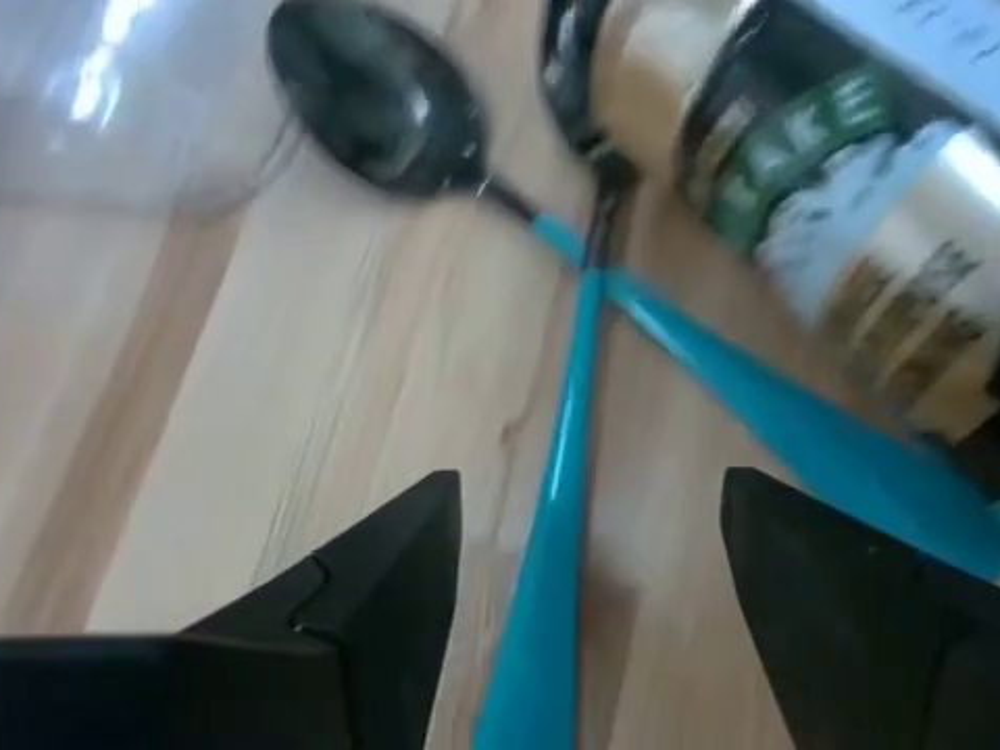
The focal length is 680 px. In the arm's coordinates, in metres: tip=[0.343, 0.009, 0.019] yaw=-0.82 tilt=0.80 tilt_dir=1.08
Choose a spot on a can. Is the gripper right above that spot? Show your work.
Can: at (869, 271)
Where the gripper would land: (636, 530)
Gap right in the picture ≈ 0.042 m
Gap up in the picture ≈ 0.023 m
Picture right, in the arm's axes = (cos(yaw), sin(yaw)) = (cos(-0.82), sin(-0.82)) = (0.682, -0.731)
Picture up, in the arm's axes = (-sin(yaw), cos(yaw)) = (0.731, 0.682)
Move = gap right × picture right + gap up × picture up = 0.042 × (0.682, -0.731) + 0.023 × (0.731, 0.682) = (0.045, -0.015) m
Target = tip + move = (0.343, 0.009) + (0.045, -0.015) = (0.388, -0.006) m
Distance to move = √(0.045² + (-0.015)²) = 0.047 m
Lined up (within 0.02 m)? 0.047 ≥ 0.02, so no
